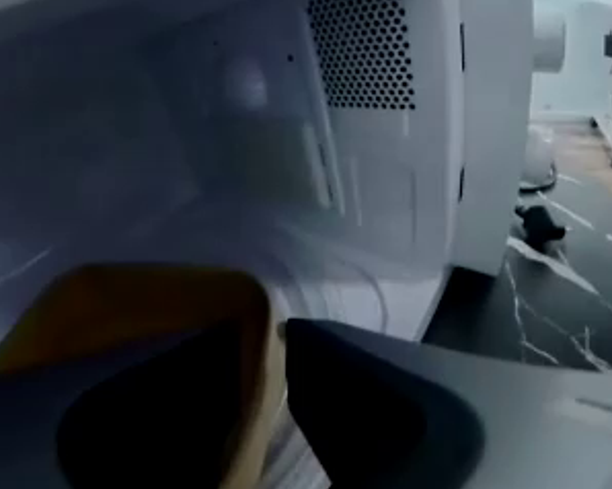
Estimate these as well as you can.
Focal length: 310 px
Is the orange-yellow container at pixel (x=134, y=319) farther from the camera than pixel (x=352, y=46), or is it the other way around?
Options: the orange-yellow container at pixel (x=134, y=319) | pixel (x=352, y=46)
the orange-yellow container at pixel (x=134, y=319)
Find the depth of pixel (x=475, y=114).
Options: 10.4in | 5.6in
5.6in
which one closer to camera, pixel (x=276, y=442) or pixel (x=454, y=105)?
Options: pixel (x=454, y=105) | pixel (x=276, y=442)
pixel (x=454, y=105)
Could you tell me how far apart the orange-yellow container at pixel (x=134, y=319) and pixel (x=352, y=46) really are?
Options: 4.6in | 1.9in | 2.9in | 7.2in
7.2in
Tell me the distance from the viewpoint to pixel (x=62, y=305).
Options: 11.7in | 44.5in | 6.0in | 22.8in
6.0in
